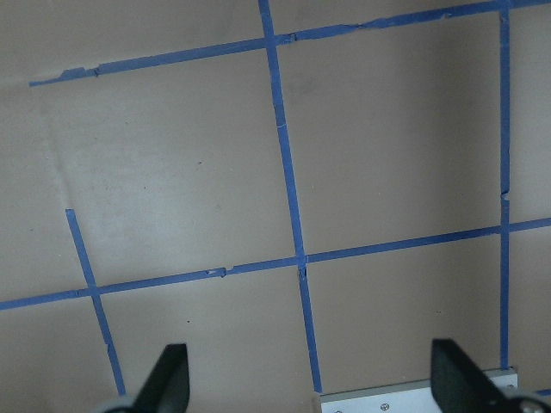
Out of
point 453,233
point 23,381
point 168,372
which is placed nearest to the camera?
point 168,372

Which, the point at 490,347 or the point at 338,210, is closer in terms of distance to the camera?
the point at 338,210

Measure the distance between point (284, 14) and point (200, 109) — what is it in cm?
12.8

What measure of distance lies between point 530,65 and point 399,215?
0.207m

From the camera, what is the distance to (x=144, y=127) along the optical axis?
422 millimetres

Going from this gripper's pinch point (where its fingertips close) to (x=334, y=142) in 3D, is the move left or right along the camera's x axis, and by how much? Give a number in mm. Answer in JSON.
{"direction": "right", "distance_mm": 48}

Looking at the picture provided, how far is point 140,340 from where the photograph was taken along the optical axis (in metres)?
0.489

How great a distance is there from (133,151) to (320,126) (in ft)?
0.667

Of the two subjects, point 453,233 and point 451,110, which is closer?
point 451,110

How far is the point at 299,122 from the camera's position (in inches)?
16.74

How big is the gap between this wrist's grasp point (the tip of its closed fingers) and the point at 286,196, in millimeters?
294

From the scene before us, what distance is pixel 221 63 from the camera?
0.407 meters

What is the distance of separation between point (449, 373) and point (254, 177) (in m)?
0.332

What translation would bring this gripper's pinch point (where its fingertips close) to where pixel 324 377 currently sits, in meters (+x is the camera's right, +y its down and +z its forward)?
(0.045, 0.163, 0.351)

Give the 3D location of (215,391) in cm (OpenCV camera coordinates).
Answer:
(-8.4, 24.2, 51.2)

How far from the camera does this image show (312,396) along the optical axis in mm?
517

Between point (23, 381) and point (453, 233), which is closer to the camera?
point (453, 233)

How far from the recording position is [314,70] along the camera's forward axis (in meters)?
0.411

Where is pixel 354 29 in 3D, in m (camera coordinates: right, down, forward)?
(0.074, -0.176, 0.402)

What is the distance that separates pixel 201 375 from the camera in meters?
0.504

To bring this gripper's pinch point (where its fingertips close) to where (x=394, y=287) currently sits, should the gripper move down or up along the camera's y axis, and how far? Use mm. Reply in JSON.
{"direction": "down", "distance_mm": 41}

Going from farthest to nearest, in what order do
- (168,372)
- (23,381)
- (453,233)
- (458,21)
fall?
(23,381)
(453,233)
(458,21)
(168,372)

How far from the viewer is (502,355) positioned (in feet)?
1.671

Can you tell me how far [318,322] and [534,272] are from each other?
26.8cm

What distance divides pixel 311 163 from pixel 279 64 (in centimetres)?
10.9

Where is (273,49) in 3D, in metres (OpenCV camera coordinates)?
(-0.007, -0.157, 0.405)

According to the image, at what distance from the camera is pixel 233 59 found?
40.6 cm
